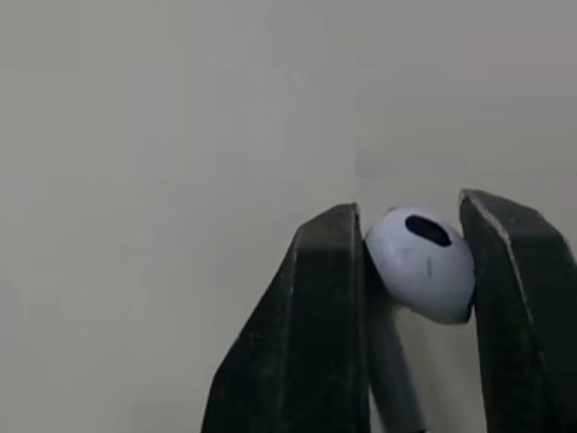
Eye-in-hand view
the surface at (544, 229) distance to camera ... 77 millimeters
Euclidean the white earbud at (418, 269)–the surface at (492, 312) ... 12 millimeters
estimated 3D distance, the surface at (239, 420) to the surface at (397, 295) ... 30 millimeters
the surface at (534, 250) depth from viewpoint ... 73 millimeters
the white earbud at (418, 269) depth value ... 86 millimeters
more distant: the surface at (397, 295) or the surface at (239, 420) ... The surface at (397, 295)
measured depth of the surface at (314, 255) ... 77 millimeters
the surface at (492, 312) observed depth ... 78 millimeters
